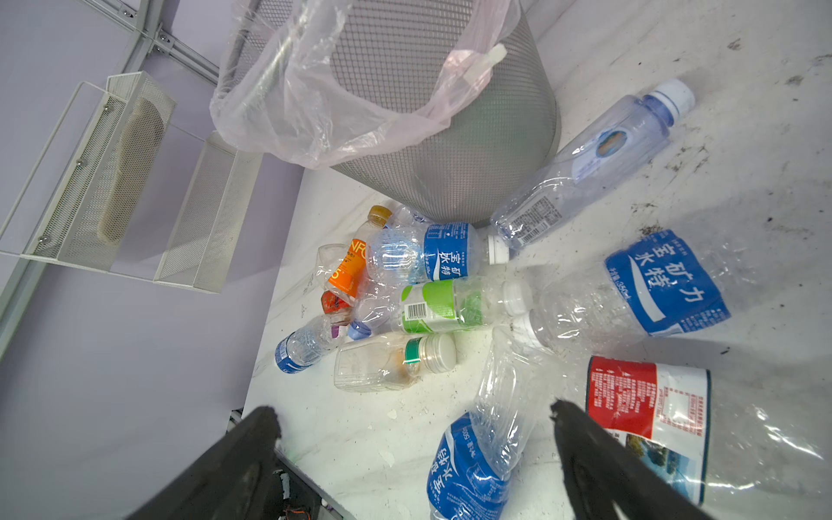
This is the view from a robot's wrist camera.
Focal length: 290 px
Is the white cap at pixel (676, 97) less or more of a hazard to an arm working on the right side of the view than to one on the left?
more
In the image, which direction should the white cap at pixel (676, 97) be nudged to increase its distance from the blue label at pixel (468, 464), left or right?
right
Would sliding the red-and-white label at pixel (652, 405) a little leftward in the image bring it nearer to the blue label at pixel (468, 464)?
yes
